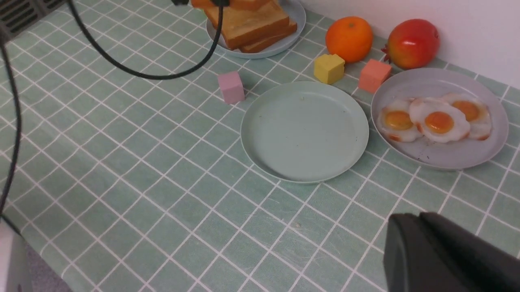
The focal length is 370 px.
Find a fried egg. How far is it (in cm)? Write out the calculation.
Location: (441, 123)
Edges: (410, 103), (465, 137)
Apparent size = √((465 - 410)² + (137 - 103)²) = 65 px
Physical size ≈ 8.8 cm
Depth = focal length · physical size / apparent size = 370 · 8.8 / 65 = 50.1 cm
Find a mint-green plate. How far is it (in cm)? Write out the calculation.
Location: (304, 130)
Edges: (240, 132), (368, 132)
Apparent size = 368 - 240 = 128 px
Physical size ≈ 18.6 cm
Depth = focal length · physical size / apparent size = 370 · 18.6 / 128 = 53.8 cm
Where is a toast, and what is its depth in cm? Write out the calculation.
Location: (258, 46)
Edges: (244, 52), (297, 24)
Apparent size = √((297 - 244)² + (52 - 24)²) = 60 px
Physical size ≈ 10.8 cm
Depth = focal length · physical size / apparent size = 370 · 10.8 / 60 = 66.6 cm
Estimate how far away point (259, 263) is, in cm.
45.1
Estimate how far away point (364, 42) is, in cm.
59.3
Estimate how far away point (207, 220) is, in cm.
48.9
